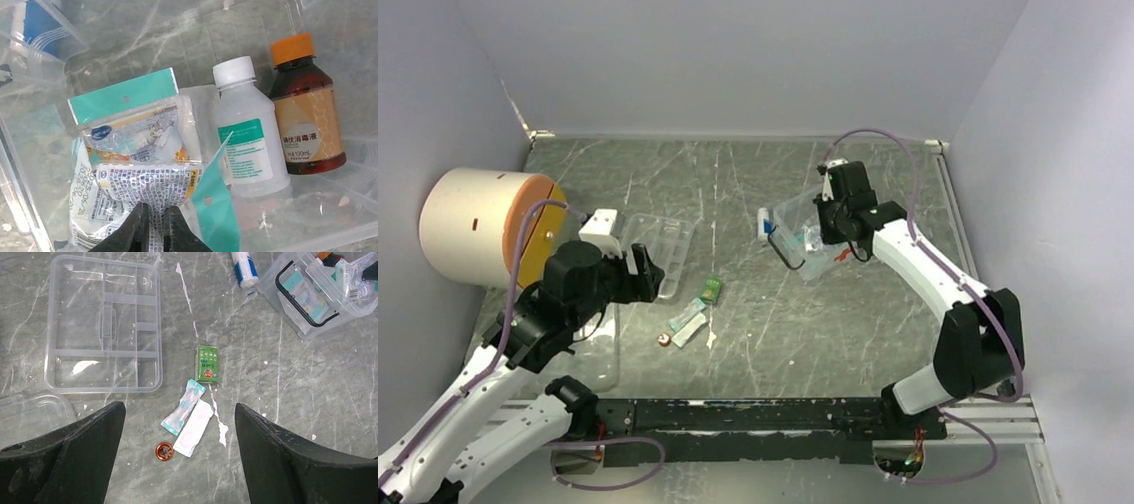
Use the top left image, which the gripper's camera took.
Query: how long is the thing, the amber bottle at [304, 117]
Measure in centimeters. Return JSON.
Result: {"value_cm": 9.8}
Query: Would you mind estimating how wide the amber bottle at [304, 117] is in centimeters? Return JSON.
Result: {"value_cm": 4.1}
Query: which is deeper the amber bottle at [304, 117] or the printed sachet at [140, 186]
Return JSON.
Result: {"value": "amber bottle"}
